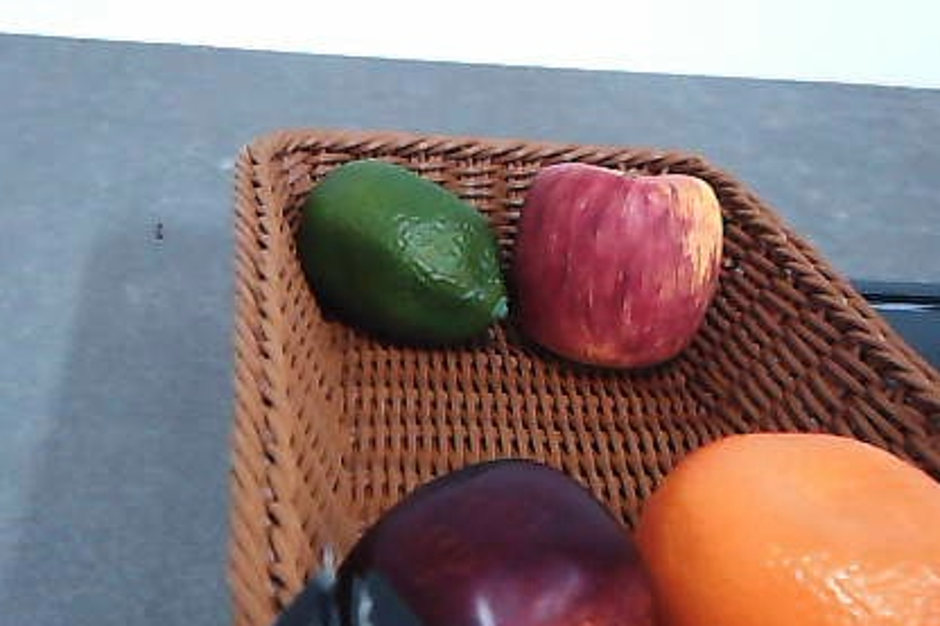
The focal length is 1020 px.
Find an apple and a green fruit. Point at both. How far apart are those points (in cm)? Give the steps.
Apple: at (620, 249), depth ≈ 33.5 cm
Green fruit: at (398, 254), depth ≈ 35.0 cm
Gap in the image plane ≈ 7.1 cm
Depth gap = 35.0 - 33.5 = 1.5 cm
Total distance = √(gap in the image plane² + depth gap²) = √(7.1² + 1.5²) = 7.3 cm
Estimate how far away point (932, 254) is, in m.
0.52
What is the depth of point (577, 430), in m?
0.34
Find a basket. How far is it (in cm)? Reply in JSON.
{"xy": [349, 419], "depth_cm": 33.7}
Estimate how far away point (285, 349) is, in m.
0.28
